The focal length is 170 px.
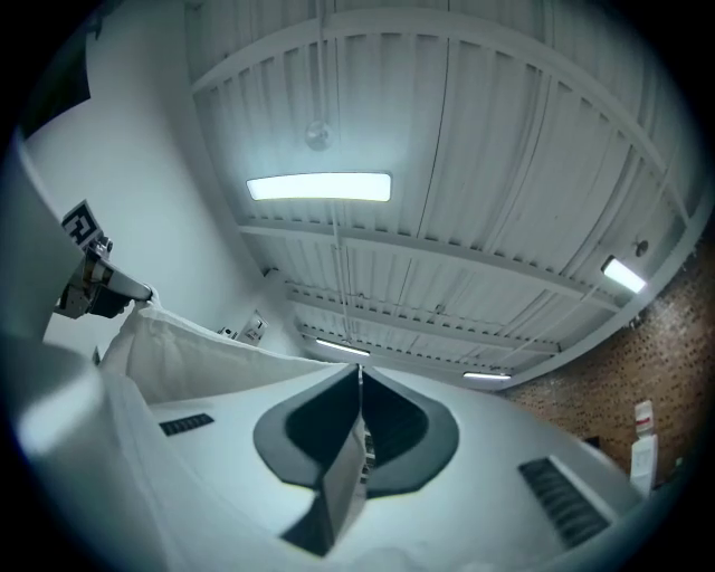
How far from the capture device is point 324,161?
1229 mm

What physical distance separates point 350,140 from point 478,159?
97.1cm

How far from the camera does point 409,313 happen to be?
98.36 inches

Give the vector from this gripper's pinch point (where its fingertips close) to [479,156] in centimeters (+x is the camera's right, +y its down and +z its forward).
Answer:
(87.3, -97.1, 76.6)

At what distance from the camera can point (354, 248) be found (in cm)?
187.6

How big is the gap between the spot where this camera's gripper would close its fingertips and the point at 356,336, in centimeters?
385.9

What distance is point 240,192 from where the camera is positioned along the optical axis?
1644 mm

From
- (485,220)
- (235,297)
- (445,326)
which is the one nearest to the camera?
(485,220)

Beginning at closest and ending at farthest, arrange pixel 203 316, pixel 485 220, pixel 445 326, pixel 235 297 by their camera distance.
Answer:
pixel 485 220 < pixel 203 316 < pixel 235 297 < pixel 445 326

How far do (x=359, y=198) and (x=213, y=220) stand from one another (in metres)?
1.718

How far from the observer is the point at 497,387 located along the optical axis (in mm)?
3311

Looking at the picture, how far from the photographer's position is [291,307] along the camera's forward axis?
312.9 cm

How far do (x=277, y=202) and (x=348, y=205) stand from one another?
84.0cm

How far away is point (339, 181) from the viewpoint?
934 mm

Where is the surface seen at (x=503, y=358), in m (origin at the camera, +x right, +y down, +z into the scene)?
(3.161, 1.616, 2.829)

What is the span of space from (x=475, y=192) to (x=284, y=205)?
6.075ft

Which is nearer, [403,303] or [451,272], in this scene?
[451,272]

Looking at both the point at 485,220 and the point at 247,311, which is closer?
the point at 485,220

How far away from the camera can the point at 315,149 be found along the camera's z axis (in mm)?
843

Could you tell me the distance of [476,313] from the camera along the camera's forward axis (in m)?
2.075

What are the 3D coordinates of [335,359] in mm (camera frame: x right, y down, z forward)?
(-609, 1938, 4107)

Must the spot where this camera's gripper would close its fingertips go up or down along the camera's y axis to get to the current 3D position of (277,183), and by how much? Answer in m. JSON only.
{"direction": "up", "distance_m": 0.780}

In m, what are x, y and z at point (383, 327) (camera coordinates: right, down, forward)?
(0.468, 0.829, 3.117)

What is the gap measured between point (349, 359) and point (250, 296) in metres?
2.876

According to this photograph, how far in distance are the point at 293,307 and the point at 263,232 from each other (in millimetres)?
2028

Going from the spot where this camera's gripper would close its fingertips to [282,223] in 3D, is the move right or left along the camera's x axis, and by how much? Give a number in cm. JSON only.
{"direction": "left", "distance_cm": 87.1}

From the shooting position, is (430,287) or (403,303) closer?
(430,287)
